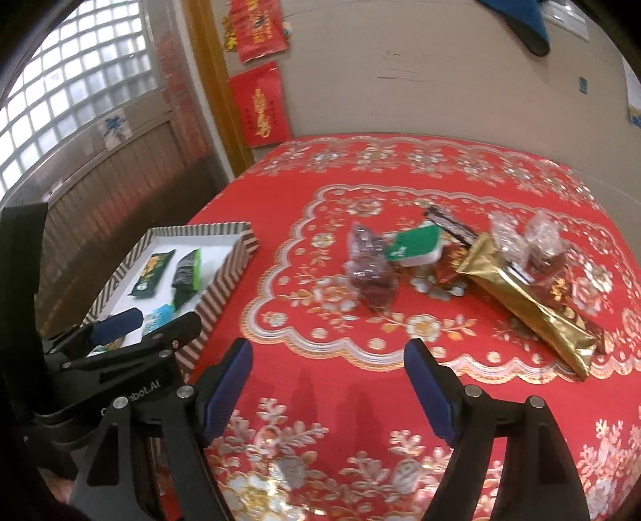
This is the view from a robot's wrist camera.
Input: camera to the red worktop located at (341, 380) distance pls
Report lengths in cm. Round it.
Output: 18
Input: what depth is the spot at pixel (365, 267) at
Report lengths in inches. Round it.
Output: 8
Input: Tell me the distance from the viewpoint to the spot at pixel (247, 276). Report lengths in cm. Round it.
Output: 27
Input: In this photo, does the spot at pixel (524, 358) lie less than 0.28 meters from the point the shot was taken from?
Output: Yes.
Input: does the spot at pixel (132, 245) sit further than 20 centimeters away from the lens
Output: Yes.
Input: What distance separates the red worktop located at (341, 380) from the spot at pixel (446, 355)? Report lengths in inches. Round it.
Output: 3
